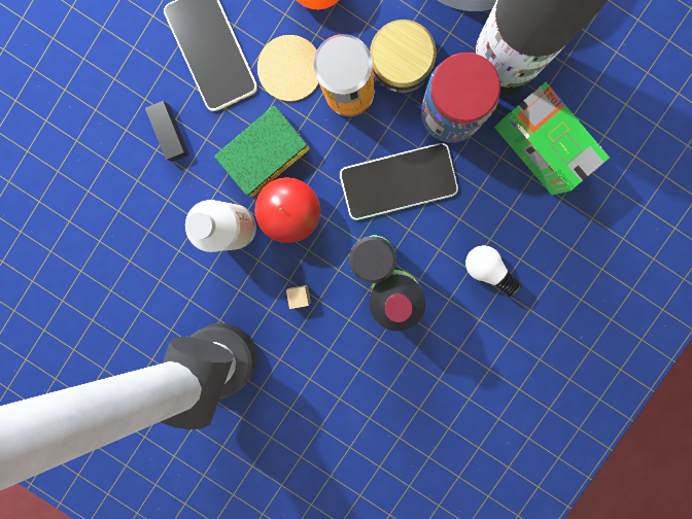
- Give me the range from the camera to the phone @ (x=399, y=181). Answer in mm. No need to be exact. Tell me briefly.
- 695 mm or so.
- What's the camera's distance to the box @ (x=551, y=141) in mm? No need to be exact. Tell me briefly.
- It's 614 mm away.
- What depth does the camera see the block @ (x=167, y=131) at in mm? No need to be exact. Tell me briefly.
- I'd estimate 701 mm.
- Compute the norm of the vector from the coaster @ (x=287, y=68) to the box @ (x=551, y=141). Answer in mm. No need to be exact. Tell me briefly.
- It's about 355 mm.
- Checking: how far is the coaster @ (x=287, y=68) from my camera right now in mm? No need to be exact. Tell me briefly.
- Close to 702 mm.
- At what distance from the camera does the spot at pixel (x=210, y=240) appear in mm? No need to be exact. Tell me briefly.
- Estimated at 608 mm.
- How much distance separates the camera from the spot at pixel (x=477, y=144) in mm? No need to be exact. Tell me briefly.
- About 693 mm from the camera.
